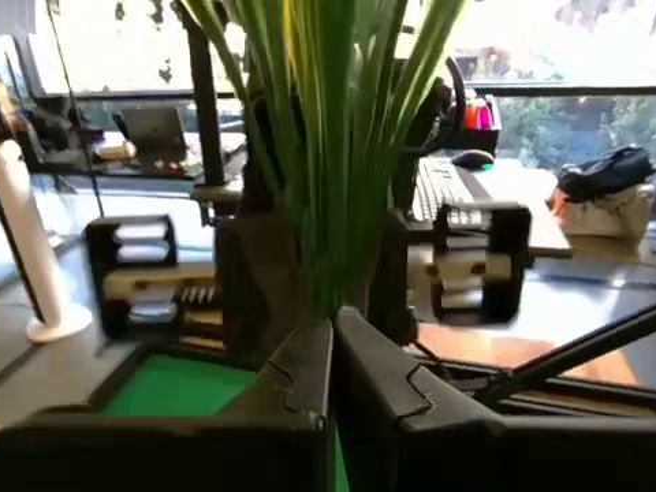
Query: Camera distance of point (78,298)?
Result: It's 2496 mm away.
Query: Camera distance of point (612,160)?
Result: It's 2855 mm away.
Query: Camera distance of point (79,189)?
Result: It's 3740 mm away.
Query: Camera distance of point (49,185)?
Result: It's 3792 mm away.
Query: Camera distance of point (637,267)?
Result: It's 2677 mm away.
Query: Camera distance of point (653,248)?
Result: It's 2875 mm away.
